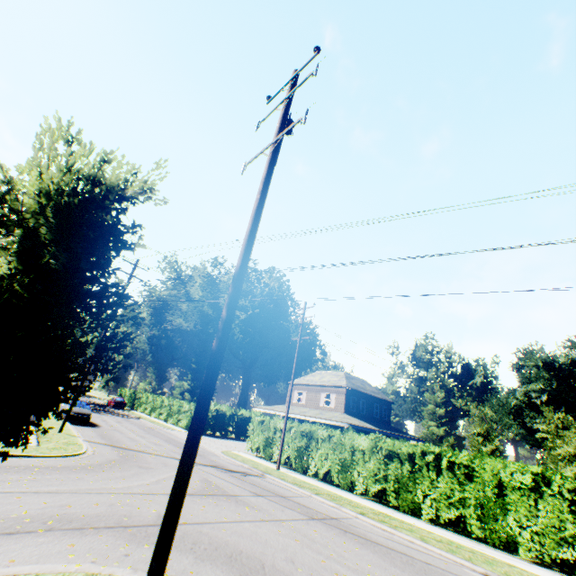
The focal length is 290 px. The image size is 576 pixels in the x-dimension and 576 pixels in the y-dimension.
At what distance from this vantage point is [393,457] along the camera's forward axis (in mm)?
15320

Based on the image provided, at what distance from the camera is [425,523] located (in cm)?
1291

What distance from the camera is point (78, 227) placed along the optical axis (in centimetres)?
477

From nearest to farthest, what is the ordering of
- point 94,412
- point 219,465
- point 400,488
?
point 400,488
point 219,465
point 94,412

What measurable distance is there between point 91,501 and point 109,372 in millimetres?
6803

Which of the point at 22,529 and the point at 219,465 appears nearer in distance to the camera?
the point at 22,529

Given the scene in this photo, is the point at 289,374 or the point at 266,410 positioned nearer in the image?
the point at 266,410

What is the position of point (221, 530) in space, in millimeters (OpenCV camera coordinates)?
(-1872, 6863, 8148)

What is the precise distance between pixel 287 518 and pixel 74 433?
1501cm

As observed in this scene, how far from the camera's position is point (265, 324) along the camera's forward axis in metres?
62.3

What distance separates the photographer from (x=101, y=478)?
34.7 ft

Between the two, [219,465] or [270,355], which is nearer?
[219,465]

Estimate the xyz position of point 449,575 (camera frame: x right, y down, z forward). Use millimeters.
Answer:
(4619, 8222, 8234)

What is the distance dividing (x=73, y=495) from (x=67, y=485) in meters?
0.99

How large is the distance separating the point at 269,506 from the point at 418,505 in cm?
776

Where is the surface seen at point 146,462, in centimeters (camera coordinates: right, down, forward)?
(-707, 869, 1437)

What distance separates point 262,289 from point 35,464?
63.7m

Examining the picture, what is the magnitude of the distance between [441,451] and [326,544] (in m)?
8.01

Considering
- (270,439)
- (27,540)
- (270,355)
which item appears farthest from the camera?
(270,355)

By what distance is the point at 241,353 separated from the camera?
58.6 metres

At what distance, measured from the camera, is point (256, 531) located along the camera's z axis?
28.1 ft

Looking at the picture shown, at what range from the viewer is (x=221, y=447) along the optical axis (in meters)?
24.3

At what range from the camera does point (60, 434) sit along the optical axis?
54.3 ft
